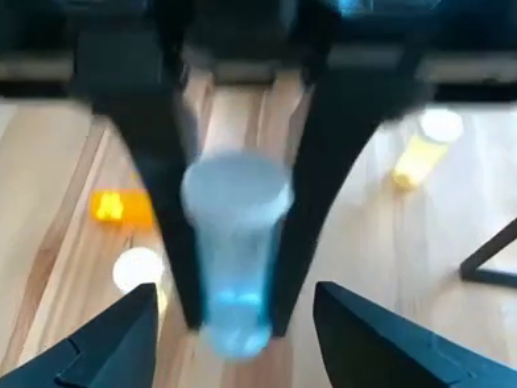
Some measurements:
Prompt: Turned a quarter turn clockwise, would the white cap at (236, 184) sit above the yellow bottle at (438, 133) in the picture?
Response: Yes

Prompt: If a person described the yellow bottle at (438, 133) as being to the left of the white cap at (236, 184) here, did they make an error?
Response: Yes

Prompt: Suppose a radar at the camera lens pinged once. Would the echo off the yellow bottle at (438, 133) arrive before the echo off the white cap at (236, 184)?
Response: No

